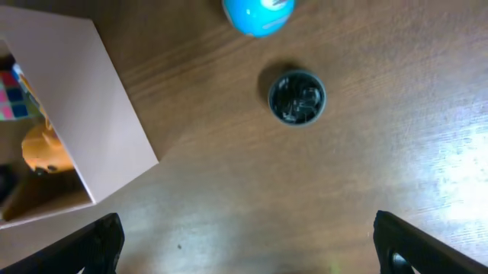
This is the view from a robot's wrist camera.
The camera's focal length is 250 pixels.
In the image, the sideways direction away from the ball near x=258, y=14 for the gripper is left.
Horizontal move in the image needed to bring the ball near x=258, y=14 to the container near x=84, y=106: left.
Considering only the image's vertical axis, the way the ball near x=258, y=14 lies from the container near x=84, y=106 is up.
